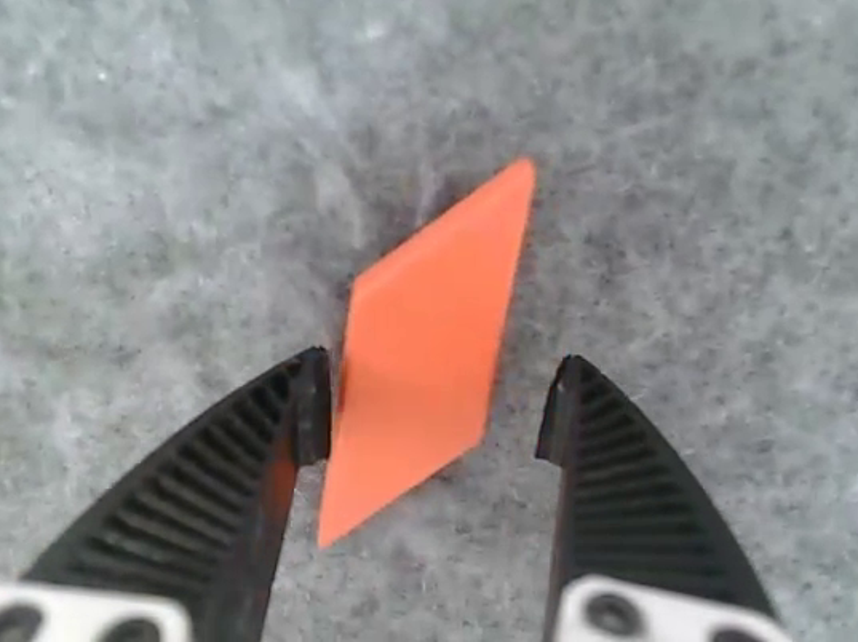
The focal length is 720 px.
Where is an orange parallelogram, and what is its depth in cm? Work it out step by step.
Pixel: (429, 307)
Opposite edges: (346, 336), (494, 367)
Span in the image = √((494 − 346)² + (367 − 336)²) = 151 px
True span ≈ 2.6 cm
Depth = focal length × true span ÷ span in the image = 720 × 2.6 ÷ 151 = 12.4 cm
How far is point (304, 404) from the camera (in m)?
0.113
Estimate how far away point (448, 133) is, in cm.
12.5
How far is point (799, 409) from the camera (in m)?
0.140
